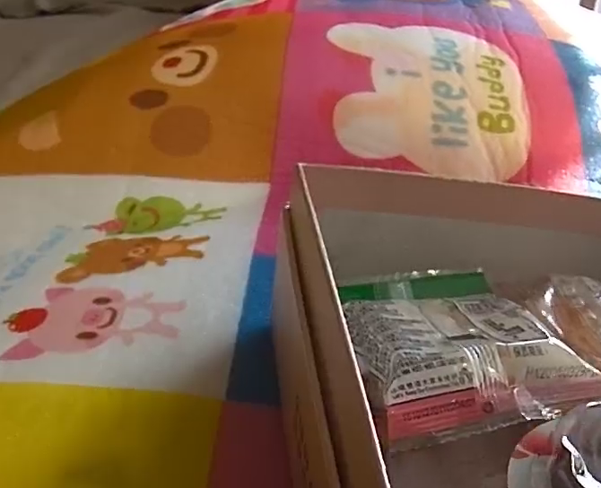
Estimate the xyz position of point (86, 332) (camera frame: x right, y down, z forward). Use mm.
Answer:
(-83, 32, 251)

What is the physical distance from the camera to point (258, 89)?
42.2cm

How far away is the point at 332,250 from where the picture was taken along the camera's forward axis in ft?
0.75

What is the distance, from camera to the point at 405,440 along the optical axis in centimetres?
15.6

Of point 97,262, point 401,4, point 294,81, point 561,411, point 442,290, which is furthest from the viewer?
point 401,4

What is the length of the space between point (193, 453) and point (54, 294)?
0.12 meters

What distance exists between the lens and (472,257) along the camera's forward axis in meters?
0.24

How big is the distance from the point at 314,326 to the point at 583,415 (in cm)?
7.1

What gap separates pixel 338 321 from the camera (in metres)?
0.14

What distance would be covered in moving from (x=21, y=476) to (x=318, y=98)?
1.002ft

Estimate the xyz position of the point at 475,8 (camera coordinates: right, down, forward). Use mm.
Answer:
(143, -206, 537)

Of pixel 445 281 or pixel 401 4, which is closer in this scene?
pixel 445 281

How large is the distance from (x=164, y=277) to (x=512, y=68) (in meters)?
0.30

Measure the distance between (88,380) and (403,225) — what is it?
121mm

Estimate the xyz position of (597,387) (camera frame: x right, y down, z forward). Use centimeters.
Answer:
(8.2, 3.8, 17.0)

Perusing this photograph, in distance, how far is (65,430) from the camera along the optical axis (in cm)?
20.0

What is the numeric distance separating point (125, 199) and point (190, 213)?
0.04m

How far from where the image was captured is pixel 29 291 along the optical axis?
11.24 inches

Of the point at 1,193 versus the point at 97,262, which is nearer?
the point at 97,262

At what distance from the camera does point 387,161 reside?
16.17 inches

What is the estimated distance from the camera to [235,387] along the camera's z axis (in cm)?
22.6

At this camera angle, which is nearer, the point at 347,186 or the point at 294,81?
the point at 347,186

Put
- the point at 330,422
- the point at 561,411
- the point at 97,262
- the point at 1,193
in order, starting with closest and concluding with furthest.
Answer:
the point at 330,422
the point at 561,411
the point at 97,262
the point at 1,193
